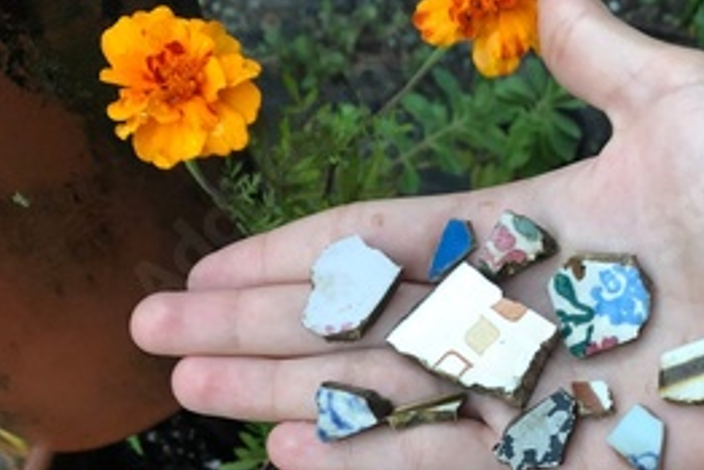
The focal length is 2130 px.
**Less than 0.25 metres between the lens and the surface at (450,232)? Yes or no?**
No.

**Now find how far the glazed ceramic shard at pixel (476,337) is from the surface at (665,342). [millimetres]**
~50 millimetres.

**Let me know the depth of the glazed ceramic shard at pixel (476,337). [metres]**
~0.562 metres.

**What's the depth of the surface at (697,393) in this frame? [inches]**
~21.3 inches.

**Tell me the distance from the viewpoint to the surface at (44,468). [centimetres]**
~63.5 centimetres.

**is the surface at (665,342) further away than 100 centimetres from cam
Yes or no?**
No.

